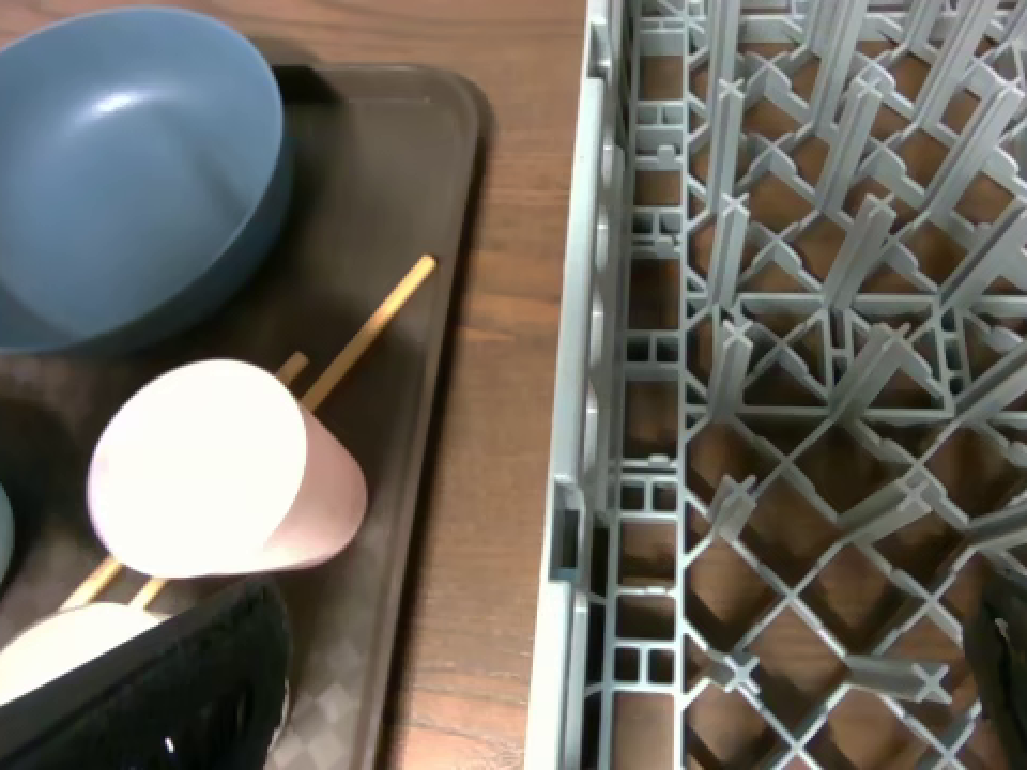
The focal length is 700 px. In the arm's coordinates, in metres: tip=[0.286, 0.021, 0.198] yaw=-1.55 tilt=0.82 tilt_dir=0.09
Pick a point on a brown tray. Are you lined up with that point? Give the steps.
Brown tray: pixel (381, 118)
Spot straight below the gripper: (653, 658)
Gap right in the image ≈ -0.150 m
Gap up in the image ≈ 0.284 m
Image right, in the arm's axes = (cos(yaw), sin(yaw)) = (cos(-1.55), sin(-1.55)) = (0.021, -1.000)
Image up, in the arm's axes = (-sin(yaw), cos(yaw)) = (1.000, 0.021)
Move = gap right * image right + gap up * image up = -0.150 * (0.021, -1.000) + 0.284 * (1.000, 0.021) = (0.281, 0.156) m
Goal = tip + move = (0.286, 0.021) + (0.281, 0.156) = (0.567, 0.177) m
Distance to move = sqrt(0.281^2 + 0.156^2) = 0.321 m
Lined up (within 0.02 m)? 0.321 >= 0.02, so no
